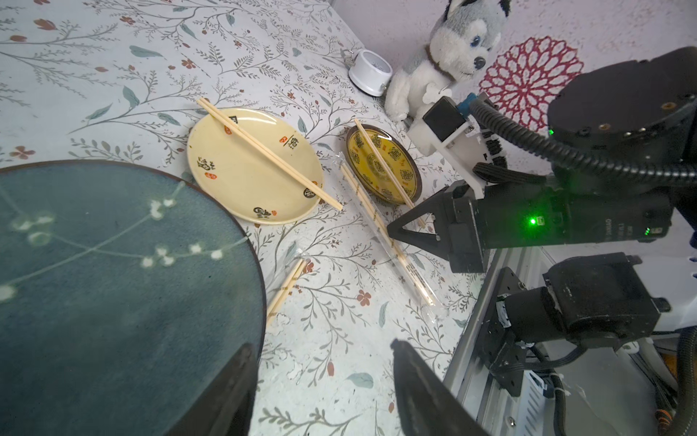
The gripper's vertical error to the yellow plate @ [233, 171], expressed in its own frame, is 0.4 inches up.
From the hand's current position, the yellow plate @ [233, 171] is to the left.
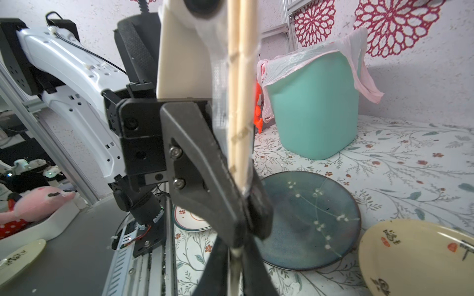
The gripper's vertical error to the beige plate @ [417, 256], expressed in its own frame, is 5.2 inches down.
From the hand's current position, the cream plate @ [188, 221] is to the left.
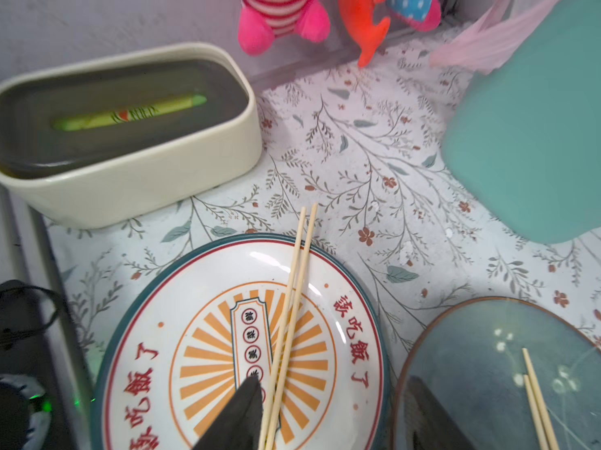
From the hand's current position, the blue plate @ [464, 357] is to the right.
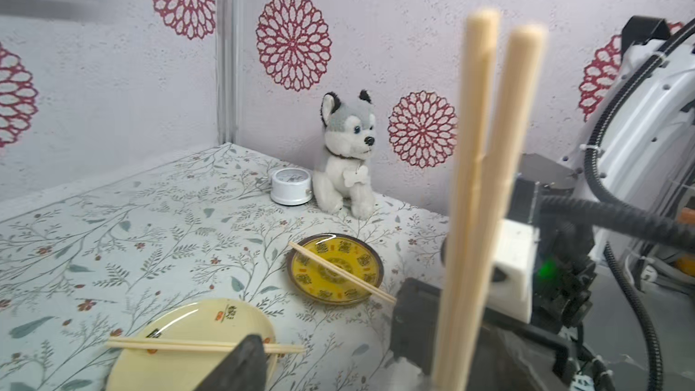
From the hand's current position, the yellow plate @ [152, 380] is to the left.
